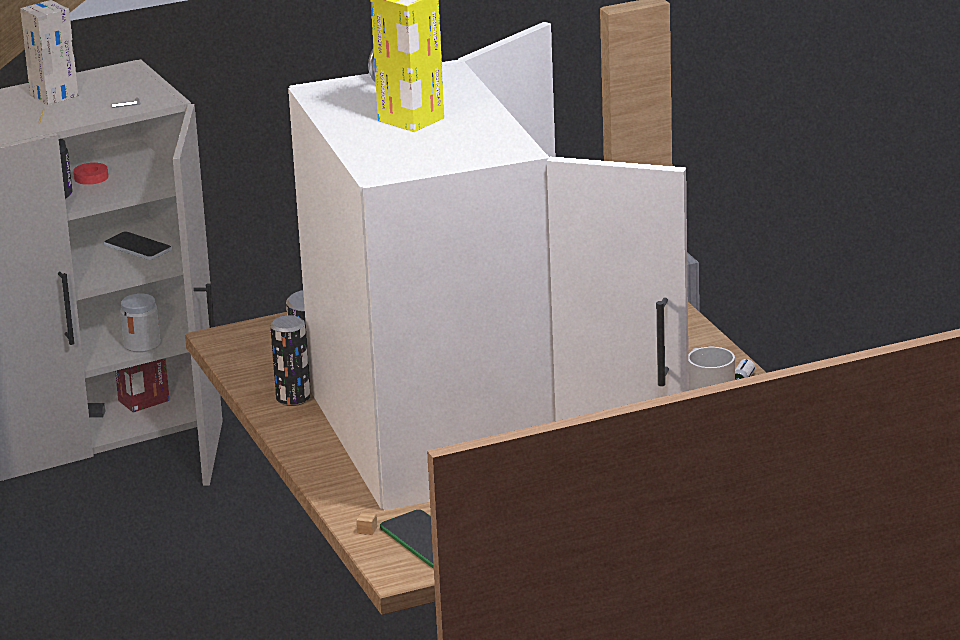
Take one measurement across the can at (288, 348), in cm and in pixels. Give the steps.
True size ≈ 14.0 cm
Edges: (286, 316), (293, 405)
Size in pixels = √((293 - 286)² + (405 - 316)²) = 89 px
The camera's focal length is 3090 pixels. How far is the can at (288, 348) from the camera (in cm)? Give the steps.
Distance = focal length × true size / size in pixels = 3090 × 14.0 / 89 = 486.1 cm
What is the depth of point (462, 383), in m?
4.411
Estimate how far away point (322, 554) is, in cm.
609.5
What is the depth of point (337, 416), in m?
4.642
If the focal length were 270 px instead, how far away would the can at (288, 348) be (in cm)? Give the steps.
Distance = focal length × true size / size in pixels = 270 × 14.0 / 89 = 42.5 cm
